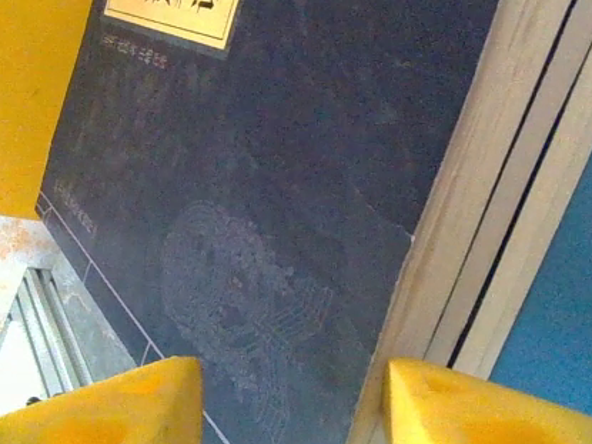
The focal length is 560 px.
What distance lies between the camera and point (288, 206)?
0.11m

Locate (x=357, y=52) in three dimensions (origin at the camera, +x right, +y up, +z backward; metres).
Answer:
(0.011, 0.031, -0.098)

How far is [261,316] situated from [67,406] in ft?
0.15

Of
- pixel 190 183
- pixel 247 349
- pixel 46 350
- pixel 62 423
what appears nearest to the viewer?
pixel 62 423

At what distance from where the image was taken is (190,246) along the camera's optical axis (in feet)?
0.45

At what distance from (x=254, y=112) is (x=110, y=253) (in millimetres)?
77

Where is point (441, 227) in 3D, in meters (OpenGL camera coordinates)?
(0.023, -0.001, -0.087)

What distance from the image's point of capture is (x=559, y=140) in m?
0.10

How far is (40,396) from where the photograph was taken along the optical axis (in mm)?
639

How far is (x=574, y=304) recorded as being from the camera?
0.11 m

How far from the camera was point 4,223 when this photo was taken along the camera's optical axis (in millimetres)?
691

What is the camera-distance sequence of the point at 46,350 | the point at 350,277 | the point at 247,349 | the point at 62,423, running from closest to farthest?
the point at 62,423 → the point at 350,277 → the point at 247,349 → the point at 46,350

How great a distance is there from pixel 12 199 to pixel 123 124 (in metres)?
0.08

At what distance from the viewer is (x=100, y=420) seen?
7.3 centimetres

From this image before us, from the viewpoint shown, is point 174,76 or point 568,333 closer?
point 568,333

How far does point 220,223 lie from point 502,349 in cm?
6.6

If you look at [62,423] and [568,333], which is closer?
[62,423]

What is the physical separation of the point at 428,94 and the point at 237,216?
53 mm

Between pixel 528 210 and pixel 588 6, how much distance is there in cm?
3.6

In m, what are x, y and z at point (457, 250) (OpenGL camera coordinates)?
(0.026, -0.005, -0.092)

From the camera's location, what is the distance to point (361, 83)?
0.317ft

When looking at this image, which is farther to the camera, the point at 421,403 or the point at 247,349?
the point at 247,349

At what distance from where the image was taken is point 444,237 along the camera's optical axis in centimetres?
8.9
